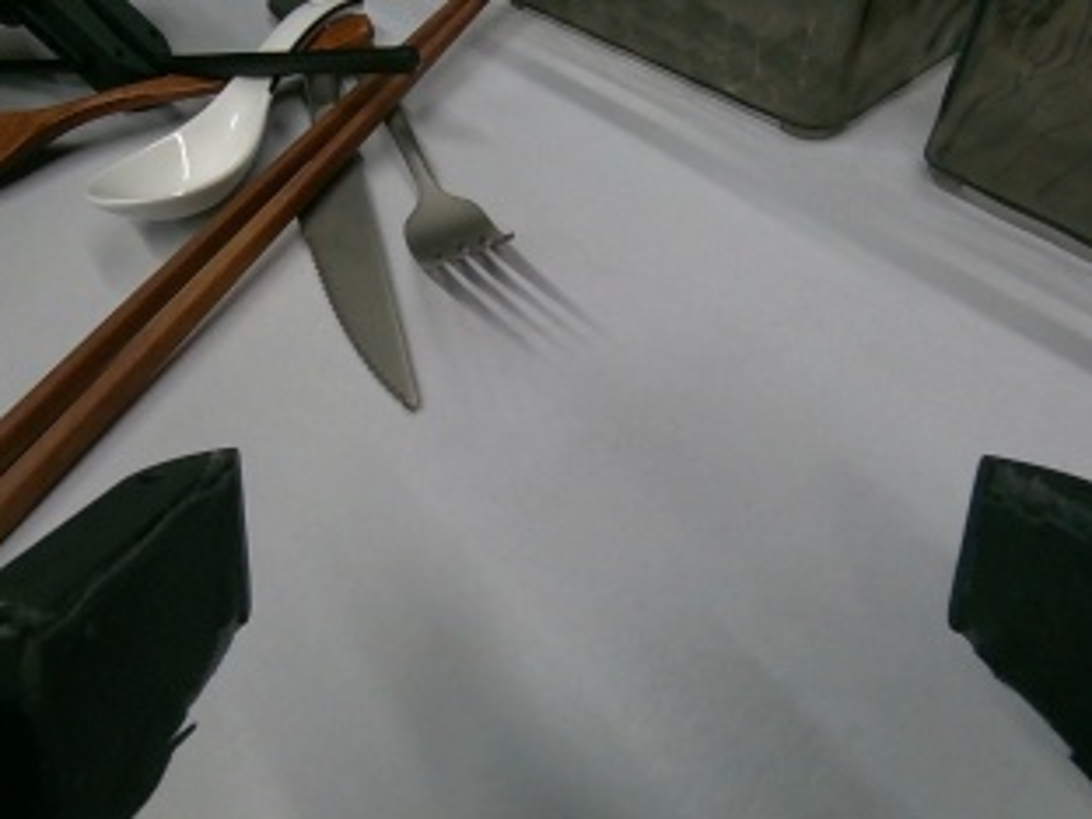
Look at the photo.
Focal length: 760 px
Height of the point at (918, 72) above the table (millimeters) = 0
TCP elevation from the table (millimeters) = 38
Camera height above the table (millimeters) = 131
